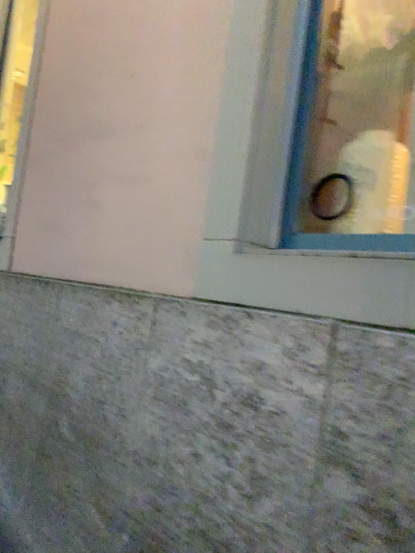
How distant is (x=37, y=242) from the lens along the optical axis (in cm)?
210

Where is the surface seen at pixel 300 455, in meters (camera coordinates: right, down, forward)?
(0.20, 0.40, 1.00)

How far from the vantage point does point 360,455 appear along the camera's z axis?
2.97 feet

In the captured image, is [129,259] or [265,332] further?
[129,259]

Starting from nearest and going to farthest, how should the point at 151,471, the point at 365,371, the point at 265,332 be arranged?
the point at 365,371 → the point at 265,332 → the point at 151,471

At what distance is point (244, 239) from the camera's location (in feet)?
4.13

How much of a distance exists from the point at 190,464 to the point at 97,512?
0.46 meters

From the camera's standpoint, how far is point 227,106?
1.34 metres

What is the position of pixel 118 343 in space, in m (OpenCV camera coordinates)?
(-0.29, 0.24, 1.51)

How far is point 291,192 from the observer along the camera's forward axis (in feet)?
4.38

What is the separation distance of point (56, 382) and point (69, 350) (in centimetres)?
15

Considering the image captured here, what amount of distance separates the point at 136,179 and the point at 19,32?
2219 mm

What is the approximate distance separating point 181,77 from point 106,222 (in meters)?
0.58

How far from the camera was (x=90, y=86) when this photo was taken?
1930mm

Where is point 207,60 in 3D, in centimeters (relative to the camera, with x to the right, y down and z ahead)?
(0, -66, 143)

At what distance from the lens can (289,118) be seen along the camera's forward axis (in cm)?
135

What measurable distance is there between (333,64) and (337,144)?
254 mm

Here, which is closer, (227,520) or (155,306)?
(227,520)

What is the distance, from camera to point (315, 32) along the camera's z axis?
138 cm

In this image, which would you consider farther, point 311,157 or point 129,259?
point 129,259

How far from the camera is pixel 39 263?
80.7 inches

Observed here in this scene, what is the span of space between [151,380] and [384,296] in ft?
2.43

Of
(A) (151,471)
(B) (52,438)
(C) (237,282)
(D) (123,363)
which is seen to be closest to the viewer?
(C) (237,282)
